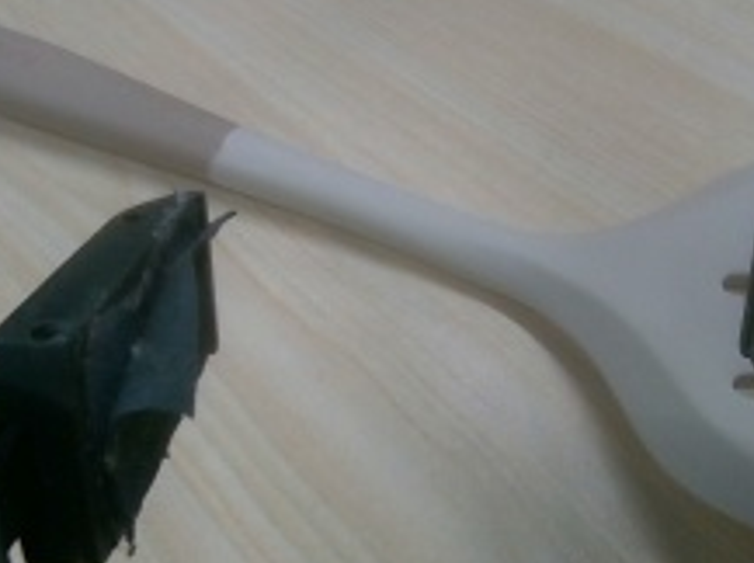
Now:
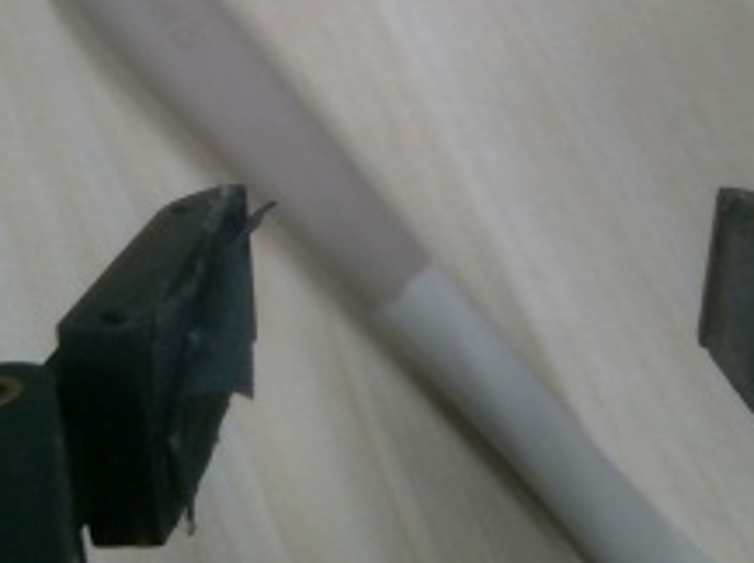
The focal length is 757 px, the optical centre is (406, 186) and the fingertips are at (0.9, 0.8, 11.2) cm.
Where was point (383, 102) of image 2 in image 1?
[192, 73]
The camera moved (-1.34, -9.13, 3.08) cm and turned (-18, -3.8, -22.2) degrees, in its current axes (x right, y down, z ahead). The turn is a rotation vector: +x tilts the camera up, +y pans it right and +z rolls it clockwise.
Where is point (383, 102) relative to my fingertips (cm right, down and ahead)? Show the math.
In image 1: (192, 73)
Lens distortion: small
Corrected for the turn = (192, 73) rotated by (18, 3.8, 22.2) degrees = (335, -256)
Disparity in y = -256 - 102 = -358 px
Pixels from centre = -256 - 186 = -442 px
Depth = (focal length * move down - pixels from centre * move ahead) / disparity = (757 * (-9.13) - (-442) * 3.08) / (-358) = (-6911.41 - (-1361.36)) / (-358) = -5550.05 / (-358) = 15.5 cm
Right of the camera = (x - centre x) * depth / focal length = (383 - 406) * 15.5 / 757 = -0.5 cm
Down from the camera = (y - centre y) * depth / focal length = (102 - 186) * 15.5 / 757 = -1.7 cm
From the fingertips = (right, down, depth) - fingertips = (-0.5, -1.7, 15.5) - (0.9, 0.8, 11.2) = (-1.4, -2.5, 4.3) cm
Between the fingers? no
